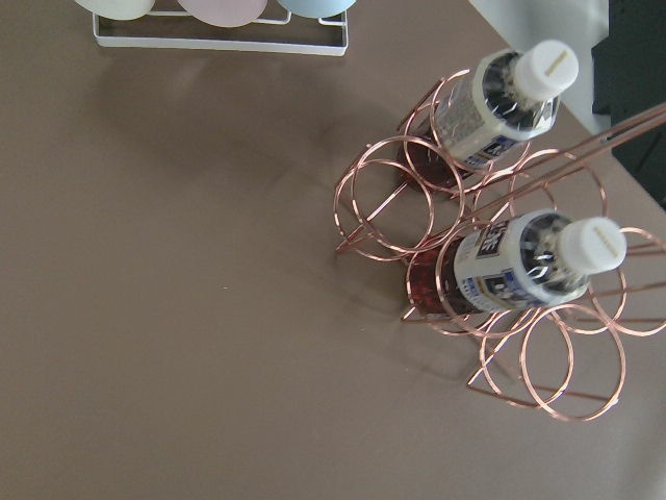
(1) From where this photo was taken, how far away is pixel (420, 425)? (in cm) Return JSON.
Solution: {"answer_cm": 46.8}
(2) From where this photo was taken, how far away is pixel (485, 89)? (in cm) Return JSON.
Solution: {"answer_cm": 36.4}
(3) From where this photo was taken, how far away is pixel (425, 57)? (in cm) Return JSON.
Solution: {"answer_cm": 51.7}
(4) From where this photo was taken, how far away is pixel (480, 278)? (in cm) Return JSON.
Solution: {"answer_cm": 35.9}
